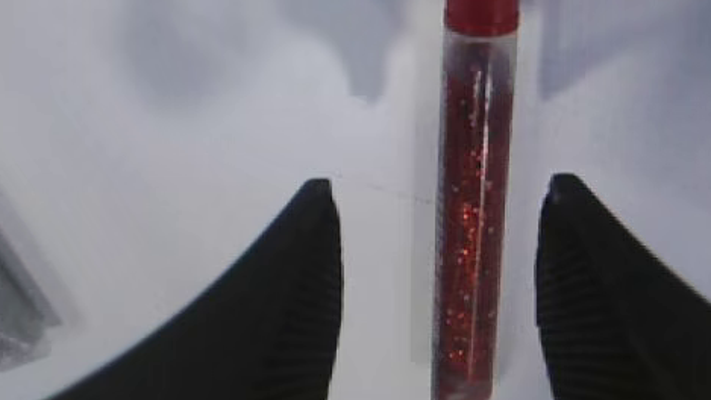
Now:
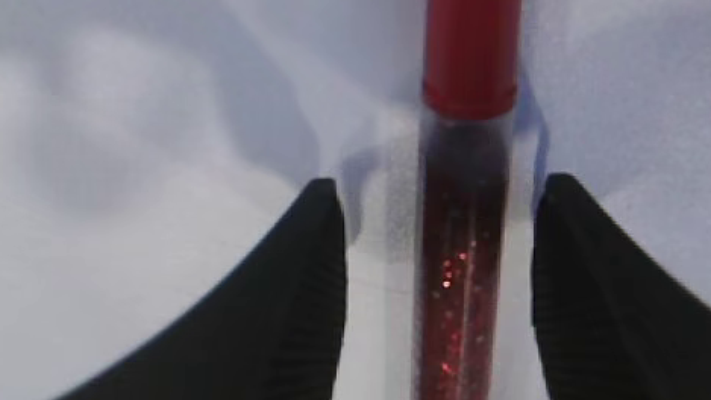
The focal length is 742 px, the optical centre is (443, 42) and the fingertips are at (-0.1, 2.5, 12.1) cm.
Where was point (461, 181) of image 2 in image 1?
[475, 90]
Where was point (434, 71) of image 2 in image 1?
out of view
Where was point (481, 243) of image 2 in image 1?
[493, 145]
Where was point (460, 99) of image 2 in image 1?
[474, 21]
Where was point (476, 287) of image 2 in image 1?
[489, 183]
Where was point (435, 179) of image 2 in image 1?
[454, 88]
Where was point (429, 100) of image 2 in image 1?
[449, 22]
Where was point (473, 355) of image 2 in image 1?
[487, 244]
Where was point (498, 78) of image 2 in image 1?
[504, 5]
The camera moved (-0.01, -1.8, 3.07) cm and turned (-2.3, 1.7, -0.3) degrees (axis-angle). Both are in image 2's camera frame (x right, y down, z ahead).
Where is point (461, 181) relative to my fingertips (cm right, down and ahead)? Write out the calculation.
In image 1: (475, 90)
Lens distortion: small
Corrected for the turn = (475, 90) rotated by (2.3, -1.7, 0.3) degrees = (453, 60)
Disparity in y = 60 - 181 = -121 px
Pixels from centre = 60 - 42 = 18 px
Depth = (focal length * move down - pixels from centre * move ahead) / disparity = (742 * (-1.8) - 18 * 3.07) / (-121) = (-1335.6 - 55.26) / (-121) = -1390.86 / (-121) = 11.5 cm
Right of the camera = (x - centre x) * depth / focal length = (461 - 443) * 11.5 / 742 = 0.3 cm
Down from the camera = (y - centre y) * depth / focal length = (181 - 42) * 11.5 / 742 = 2.2 cm
Offset = (right, down, depth) - fingertips = (0.3, 2.2, 11.5) - (-0.1, 2.5, 12.1) = (0.4, -0.3, -0.6) cm
Between the fingers? yes
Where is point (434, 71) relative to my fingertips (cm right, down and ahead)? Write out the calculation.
In image 1: out of view, so can't triangulate
Depth by eye: about 10.3 cm
Right of the camera = (x - centre x) * depth / focal length = (434 - 443) * 10.3 / 742 = -0.1 cm
Down from the camera = (y - centre y) * depth / focal length = (71 - 42) * 10.3 / 742 = 0.4 cm
Offset = (right, down, depth) - fingertips = (-0.1, 0.4, 10.3) - (-0.1, 2.5, 12.1) = (0.0, -2.1, -1.8) cm
Between the fingers? no
